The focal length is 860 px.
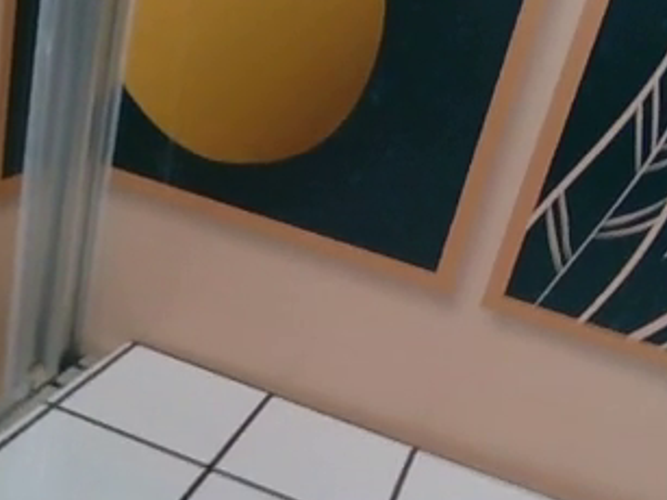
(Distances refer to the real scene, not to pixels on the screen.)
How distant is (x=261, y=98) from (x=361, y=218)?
3.59 inches

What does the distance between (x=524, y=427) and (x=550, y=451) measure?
0.88 inches

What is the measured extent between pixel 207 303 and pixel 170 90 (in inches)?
5.32

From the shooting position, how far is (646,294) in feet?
1.595

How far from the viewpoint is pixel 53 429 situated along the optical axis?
0.466 m

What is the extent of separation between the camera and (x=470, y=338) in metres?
0.519

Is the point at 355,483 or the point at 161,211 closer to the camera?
the point at 355,483

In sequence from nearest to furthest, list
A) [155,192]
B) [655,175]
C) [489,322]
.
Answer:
1. [655,175]
2. [489,322]
3. [155,192]

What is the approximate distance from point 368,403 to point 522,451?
102 mm

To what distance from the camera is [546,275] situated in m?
0.498

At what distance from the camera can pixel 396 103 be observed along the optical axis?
19.43 inches

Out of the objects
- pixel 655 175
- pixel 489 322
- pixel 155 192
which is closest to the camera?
pixel 655 175

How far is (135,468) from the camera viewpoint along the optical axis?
0.452m

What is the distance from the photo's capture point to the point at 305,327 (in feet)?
1.791

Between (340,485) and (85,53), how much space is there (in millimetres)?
287

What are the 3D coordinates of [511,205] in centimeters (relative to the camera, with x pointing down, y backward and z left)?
(-2.4, -49.2, -10.1)

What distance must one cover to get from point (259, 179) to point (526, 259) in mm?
166

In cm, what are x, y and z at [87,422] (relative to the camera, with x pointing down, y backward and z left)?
(9.8, -48.0, 13.9)

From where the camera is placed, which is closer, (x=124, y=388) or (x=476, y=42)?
(x=476, y=42)

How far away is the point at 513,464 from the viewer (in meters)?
0.534

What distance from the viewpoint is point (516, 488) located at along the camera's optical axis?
0.523 m

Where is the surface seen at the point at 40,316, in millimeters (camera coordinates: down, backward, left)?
(43, -548, 188)

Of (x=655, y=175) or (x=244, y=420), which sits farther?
(x=244, y=420)
